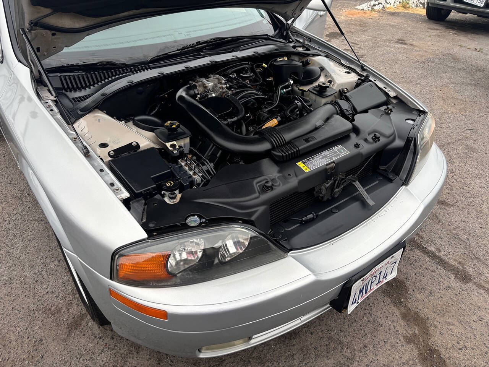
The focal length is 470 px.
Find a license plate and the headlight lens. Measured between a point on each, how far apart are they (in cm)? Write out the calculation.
License plate: pixel (374, 280), depth ≈ 162.4 cm
Headlight lens: pixel (193, 256), depth ≈ 135.9 cm
Offset in the image plane ≈ 61.2 cm
Depth offset = 162.4 − 135.9 = 26.5 cm
Distance = √(offset in the image plane² + depth offset²) = √(61.2² + 26.5²) = 66.7 cm
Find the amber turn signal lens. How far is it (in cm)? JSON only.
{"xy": [139, 306], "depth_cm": 132.4}
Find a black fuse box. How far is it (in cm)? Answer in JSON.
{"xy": [142, 171], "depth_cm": 153.8}
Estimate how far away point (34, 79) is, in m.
1.736
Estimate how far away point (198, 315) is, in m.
1.308
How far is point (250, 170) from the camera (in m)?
1.594
